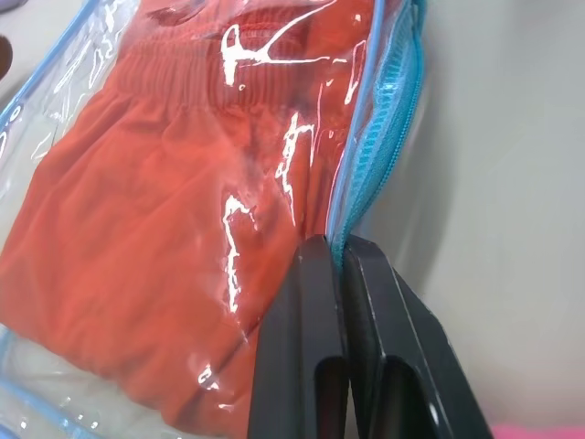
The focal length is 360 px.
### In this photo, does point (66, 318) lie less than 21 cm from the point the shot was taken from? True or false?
True.

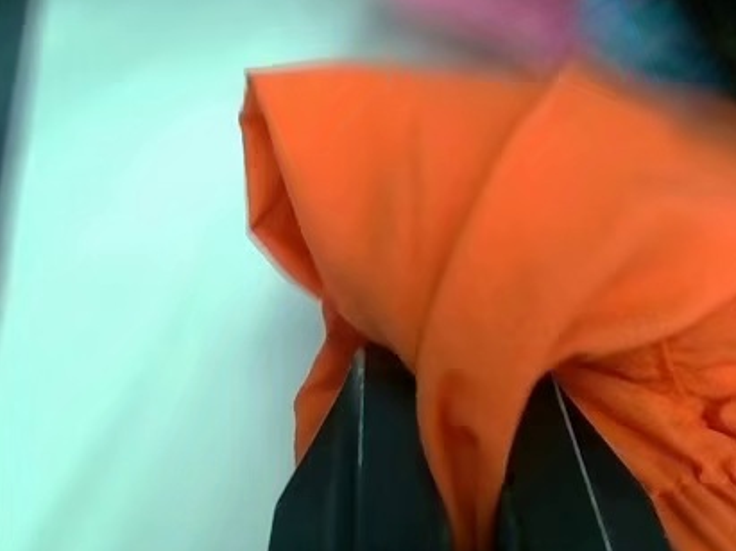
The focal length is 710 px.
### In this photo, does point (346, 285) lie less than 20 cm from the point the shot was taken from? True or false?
True.

